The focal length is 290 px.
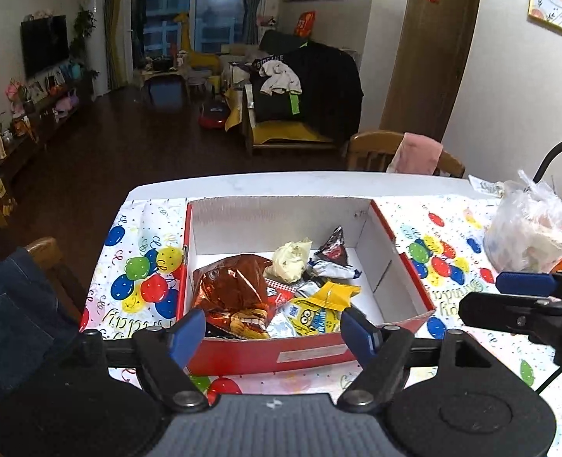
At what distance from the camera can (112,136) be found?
94.44 inches

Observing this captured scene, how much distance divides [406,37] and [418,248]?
212.1cm

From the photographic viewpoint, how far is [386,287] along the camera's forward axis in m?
0.392

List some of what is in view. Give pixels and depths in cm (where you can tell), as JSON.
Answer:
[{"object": "yellow minion packet", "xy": [315, 313], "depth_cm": 36.8}, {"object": "clear plastic bag", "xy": [528, 233]}, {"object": "copper foil bag", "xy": [234, 288], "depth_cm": 29.9}, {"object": "cream packet", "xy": [290, 259], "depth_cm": 41.2}, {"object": "dark triangular packet", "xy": [334, 249], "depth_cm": 44.1}, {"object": "red box", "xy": [307, 352], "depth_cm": 28.8}]

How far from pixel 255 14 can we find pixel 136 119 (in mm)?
2668

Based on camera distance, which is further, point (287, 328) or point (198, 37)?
point (198, 37)

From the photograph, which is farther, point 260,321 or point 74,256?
point 74,256

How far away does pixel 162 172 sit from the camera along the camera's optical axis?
6.405 feet

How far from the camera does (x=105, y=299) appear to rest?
0.368m

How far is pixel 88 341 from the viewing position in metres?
0.076

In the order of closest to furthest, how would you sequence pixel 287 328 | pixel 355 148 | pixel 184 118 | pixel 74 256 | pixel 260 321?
1. pixel 260 321
2. pixel 287 328
3. pixel 355 148
4. pixel 74 256
5. pixel 184 118

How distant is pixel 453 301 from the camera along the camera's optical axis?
1.416ft

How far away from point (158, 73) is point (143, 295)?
316.9cm

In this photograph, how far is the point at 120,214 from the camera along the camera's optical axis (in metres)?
0.511

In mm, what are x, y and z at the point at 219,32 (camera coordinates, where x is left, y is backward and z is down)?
(949, -3779, -3138)

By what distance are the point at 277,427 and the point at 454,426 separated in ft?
0.125

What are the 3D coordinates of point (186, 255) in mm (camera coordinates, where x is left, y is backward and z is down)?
(110, -326, 31)

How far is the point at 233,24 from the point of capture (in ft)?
12.279
